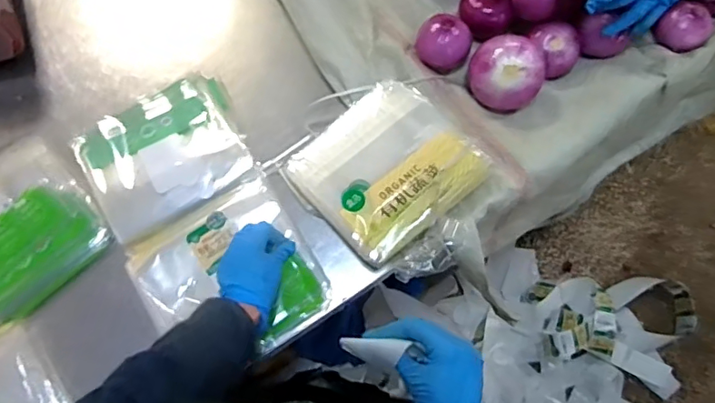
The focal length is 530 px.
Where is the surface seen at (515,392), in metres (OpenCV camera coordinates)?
(0.442, 0.534, 1.475)

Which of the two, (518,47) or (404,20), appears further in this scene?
(404,20)

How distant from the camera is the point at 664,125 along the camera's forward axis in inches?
35.20

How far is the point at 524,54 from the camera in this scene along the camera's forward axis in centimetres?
71.7

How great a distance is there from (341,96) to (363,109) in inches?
1.83

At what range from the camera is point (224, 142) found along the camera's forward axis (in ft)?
2.497

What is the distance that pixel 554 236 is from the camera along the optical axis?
167.5 centimetres

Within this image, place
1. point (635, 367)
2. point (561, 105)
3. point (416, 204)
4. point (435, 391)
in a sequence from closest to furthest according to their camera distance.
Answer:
point (435, 391), point (416, 204), point (561, 105), point (635, 367)

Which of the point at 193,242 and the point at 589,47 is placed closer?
the point at 193,242

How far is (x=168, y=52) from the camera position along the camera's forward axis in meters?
0.837

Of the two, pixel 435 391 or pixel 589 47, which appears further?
pixel 589 47

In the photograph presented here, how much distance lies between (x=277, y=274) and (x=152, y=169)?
0.247m

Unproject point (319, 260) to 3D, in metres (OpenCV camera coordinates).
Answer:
(-0.051, 0.079, 0.708)

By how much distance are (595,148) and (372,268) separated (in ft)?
1.241

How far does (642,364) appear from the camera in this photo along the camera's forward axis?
154.1 centimetres

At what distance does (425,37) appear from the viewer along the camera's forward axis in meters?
0.779

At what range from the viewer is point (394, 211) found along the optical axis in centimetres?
69.0

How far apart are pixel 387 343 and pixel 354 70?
0.429m

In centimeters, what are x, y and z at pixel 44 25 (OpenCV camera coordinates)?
(-51.1, -28.8, 86.5)

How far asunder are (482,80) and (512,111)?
0.243 ft

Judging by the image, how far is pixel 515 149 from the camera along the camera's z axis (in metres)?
0.729

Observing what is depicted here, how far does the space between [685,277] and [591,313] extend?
0.362 m

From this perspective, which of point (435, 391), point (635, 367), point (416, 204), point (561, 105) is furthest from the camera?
point (635, 367)
